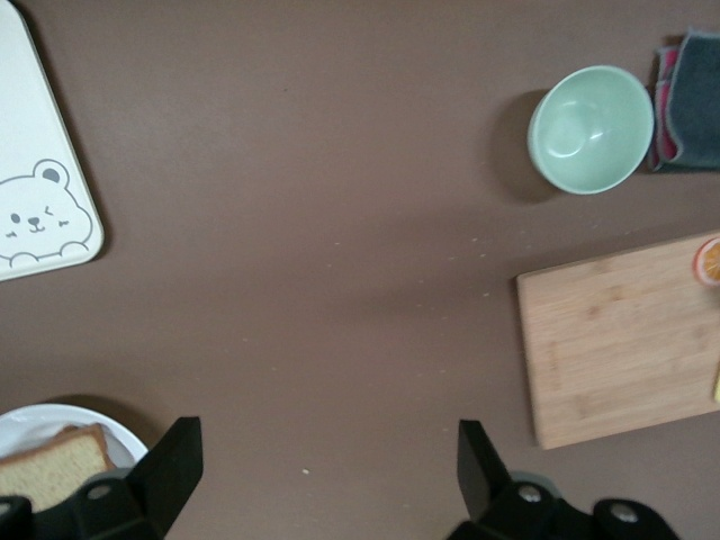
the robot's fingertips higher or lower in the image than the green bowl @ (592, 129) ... lower
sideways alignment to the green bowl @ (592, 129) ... 25.9 cm to the right
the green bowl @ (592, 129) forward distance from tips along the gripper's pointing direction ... 31.7 cm
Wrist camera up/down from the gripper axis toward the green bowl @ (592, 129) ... up
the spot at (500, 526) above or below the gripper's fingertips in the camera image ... below
